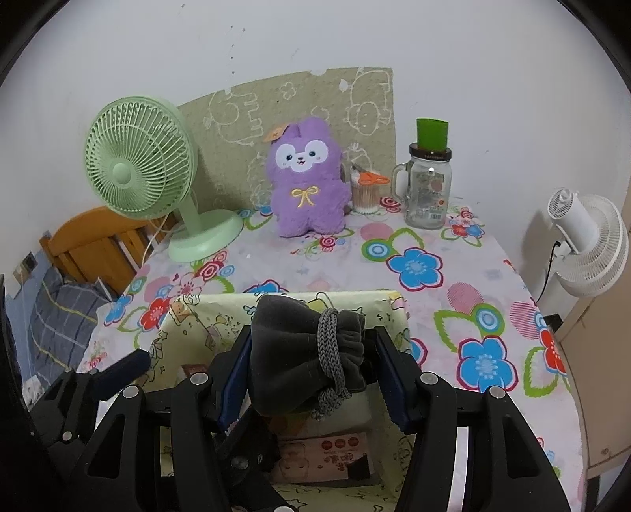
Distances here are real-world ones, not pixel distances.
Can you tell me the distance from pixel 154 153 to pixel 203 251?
20.9cm

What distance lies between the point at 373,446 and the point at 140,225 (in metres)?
0.719

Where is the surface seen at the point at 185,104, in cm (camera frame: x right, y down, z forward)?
(-27.4, -35.3, 37.6)

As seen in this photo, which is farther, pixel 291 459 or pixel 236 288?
pixel 236 288

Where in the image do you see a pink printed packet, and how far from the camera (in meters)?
(327,457), 0.151 meters

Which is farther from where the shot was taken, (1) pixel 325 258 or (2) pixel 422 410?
(1) pixel 325 258

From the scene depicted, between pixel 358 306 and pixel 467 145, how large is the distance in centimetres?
47.4

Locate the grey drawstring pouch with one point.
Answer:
(304, 355)

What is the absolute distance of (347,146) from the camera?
1.449 feet

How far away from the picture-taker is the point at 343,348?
9.1 centimetres

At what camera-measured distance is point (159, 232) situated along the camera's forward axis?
1.820ft

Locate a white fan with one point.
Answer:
[588,240]

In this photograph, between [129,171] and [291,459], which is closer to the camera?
[291,459]

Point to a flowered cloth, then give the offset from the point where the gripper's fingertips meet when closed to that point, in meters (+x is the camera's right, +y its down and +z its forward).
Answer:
(430, 268), offset (0.165, -0.039, 0.189)

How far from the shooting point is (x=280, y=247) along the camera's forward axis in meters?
0.406

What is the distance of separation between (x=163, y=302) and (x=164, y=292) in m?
0.026

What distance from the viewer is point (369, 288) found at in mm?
309

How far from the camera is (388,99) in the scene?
366mm

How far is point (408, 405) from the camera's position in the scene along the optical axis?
0.066 meters

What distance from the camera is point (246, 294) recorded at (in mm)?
191

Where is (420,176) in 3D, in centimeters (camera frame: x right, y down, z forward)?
(16.7, -14.7, 33.5)
